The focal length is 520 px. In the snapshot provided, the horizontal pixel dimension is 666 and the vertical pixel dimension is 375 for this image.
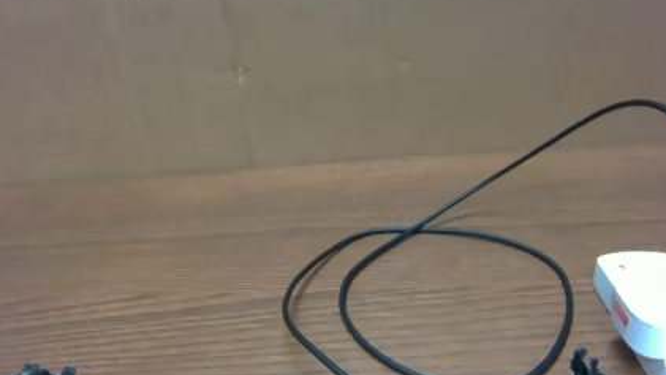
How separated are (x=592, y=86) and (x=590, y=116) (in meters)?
0.051

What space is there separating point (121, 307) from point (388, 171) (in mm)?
321

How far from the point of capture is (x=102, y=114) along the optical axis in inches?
25.54

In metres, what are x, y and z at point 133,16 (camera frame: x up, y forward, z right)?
(0.197, 0.594, -0.230)

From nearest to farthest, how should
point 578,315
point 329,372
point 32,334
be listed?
point 329,372
point 578,315
point 32,334

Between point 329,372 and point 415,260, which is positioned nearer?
point 329,372

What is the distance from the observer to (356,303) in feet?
1.294

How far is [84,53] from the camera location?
0.618 metres

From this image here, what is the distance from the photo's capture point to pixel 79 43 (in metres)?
0.613

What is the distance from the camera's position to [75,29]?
607mm

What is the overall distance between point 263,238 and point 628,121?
428 millimetres

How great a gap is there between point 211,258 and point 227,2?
11.44 inches

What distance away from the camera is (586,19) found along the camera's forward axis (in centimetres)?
54.6

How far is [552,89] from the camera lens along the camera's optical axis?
579 millimetres

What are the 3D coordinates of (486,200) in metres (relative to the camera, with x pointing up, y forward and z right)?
(-0.013, 0.515, 0.152)

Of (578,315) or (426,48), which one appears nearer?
(578,315)

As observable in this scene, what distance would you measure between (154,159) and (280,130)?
175 mm

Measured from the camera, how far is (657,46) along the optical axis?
0.550m

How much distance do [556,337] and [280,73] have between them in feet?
1.342

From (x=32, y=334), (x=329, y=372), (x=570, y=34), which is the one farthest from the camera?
(x=570, y=34)

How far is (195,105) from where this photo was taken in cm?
63.1

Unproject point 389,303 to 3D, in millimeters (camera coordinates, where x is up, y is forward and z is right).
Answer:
(-88, 390, 43)
